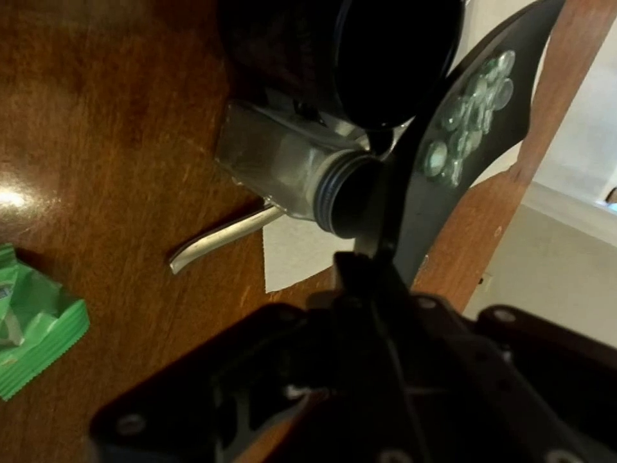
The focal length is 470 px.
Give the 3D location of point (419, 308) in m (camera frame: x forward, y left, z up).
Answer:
(0.127, -0.029, -0.021)

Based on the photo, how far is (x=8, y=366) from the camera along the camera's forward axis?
23.9 centimetres

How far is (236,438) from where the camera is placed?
101 mm

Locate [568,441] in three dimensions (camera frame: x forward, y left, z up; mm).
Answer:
(76, -40, -32)

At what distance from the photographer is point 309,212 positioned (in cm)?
22.8

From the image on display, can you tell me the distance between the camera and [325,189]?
0.721 feet

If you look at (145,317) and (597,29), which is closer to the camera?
(145,317)

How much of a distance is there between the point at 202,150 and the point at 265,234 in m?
0.089

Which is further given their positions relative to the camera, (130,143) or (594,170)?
(594,170)

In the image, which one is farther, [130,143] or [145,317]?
[145,317]

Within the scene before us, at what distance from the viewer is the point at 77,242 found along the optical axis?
0.254 metres

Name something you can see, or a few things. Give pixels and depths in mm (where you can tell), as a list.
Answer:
- mug (404, 57): 244 mm
- tray (434, 218)
- glass jar (283, 161)

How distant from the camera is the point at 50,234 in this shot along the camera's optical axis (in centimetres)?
24.2

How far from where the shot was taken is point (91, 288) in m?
0.273

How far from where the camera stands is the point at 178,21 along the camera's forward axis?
0.236 m

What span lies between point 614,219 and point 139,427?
1.931 m

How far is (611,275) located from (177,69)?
183.6cm
